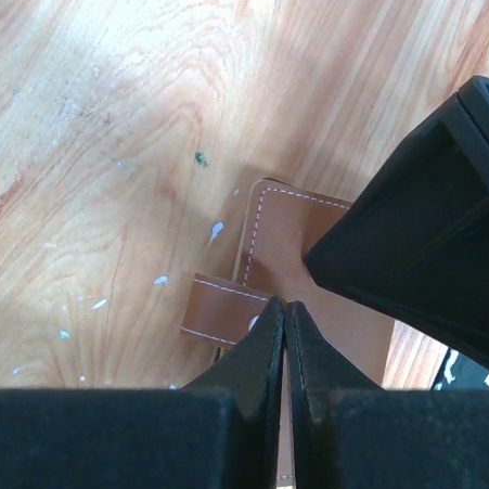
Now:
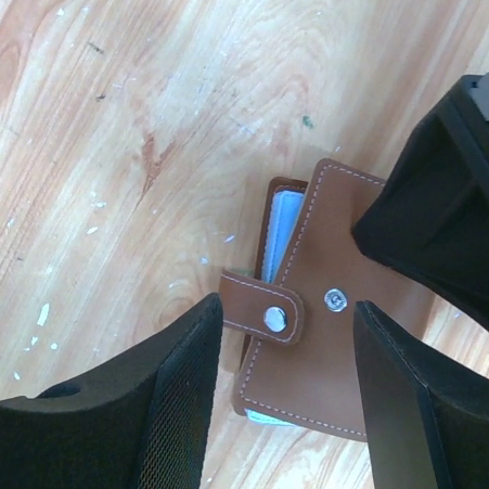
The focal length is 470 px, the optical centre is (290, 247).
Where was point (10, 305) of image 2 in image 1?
out of view
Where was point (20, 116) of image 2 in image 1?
out of view
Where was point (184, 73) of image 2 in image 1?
[38, 87]
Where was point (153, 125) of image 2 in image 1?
out of view
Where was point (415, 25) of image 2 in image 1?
[323, 57]
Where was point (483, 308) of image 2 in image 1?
moved
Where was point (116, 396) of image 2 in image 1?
on the gripper
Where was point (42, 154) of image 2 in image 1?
out of view
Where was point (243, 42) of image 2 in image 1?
[120, 55]
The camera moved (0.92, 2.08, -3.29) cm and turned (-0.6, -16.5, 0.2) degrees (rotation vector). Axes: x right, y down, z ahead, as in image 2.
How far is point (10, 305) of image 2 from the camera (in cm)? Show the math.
Same point in image 1: out of view, so can't triangulate
Depth: about 18.0 cm
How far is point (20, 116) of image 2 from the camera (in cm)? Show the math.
Same point in image 1: out of view, so can't triangulate
Depth: about 17.5 cm
